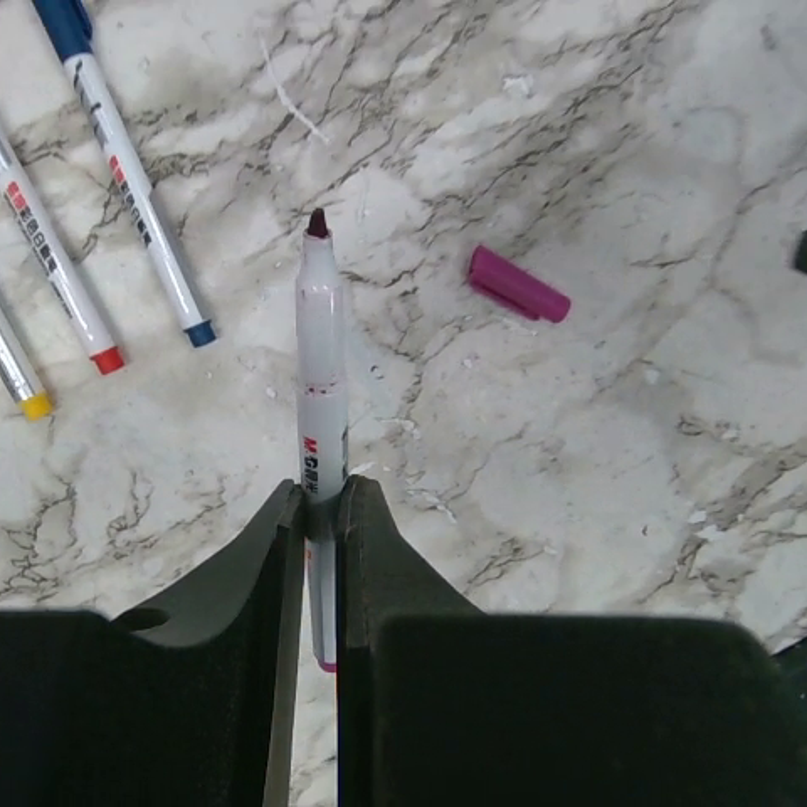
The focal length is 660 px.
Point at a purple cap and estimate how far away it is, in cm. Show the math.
Location: (495, 278)
Edge pixels: (471, 263), (563, 319)
Span in the image = sqrt((563 - 471)**2 + (319 - 263)**2) = 108 px
Actual span ~ 4.1 cm
Depth = focal length * actual span / span in the image = 660 * 4.1 / 108 = 25.1 cm
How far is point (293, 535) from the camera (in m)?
0.12
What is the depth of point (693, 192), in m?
0.25
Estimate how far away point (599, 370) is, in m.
0.26
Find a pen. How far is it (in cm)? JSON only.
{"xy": [100, 101], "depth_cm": 21.1}
